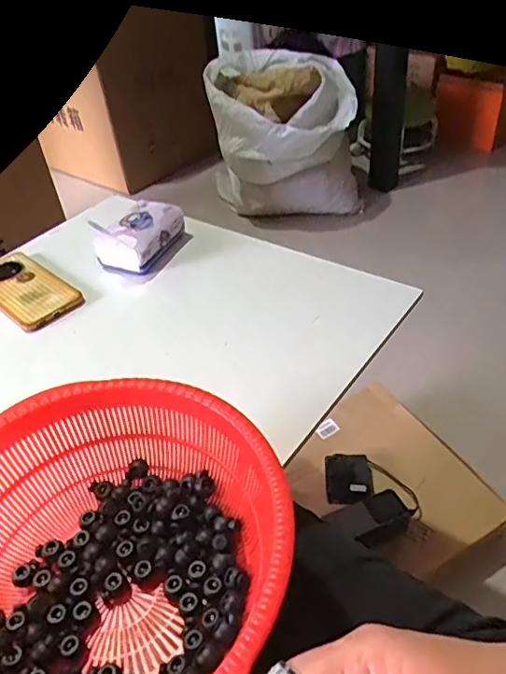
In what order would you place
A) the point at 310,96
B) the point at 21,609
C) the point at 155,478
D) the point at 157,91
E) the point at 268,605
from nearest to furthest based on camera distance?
the point at 268,605
the point at 21,609
the point at 155,478
the point at 310,96
the point at 157,91

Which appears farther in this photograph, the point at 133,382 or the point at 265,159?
the point at 265,159

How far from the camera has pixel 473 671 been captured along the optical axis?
211 millimetres

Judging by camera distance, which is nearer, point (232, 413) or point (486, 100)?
point (232, 413)

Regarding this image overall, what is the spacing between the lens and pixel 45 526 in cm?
39.1

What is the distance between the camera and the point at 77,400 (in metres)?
0.388

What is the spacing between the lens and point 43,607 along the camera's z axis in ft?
1.131

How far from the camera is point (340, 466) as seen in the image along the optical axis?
0.898m

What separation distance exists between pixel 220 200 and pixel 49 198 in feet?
2.130

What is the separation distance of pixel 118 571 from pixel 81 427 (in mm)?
110

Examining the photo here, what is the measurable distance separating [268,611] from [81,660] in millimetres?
142

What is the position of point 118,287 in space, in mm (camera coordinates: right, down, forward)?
(-161, -60, 640)

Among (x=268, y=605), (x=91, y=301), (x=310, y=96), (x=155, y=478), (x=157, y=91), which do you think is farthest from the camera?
(x=157, y=91)

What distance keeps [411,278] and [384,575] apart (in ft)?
4.973

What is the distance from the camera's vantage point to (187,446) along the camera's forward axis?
0.403m

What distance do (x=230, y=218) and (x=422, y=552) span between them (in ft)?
4.193

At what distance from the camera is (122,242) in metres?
0.630

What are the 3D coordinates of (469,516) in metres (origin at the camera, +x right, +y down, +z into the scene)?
(0.360, 0.300, 0.894)

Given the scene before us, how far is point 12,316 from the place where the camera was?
0.609 meters

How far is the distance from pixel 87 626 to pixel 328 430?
2.286ft

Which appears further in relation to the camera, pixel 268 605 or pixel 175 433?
pixel 175 433

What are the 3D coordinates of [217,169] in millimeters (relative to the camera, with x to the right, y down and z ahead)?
(-109, -524, 1676)

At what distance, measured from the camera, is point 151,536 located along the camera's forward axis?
378 mm
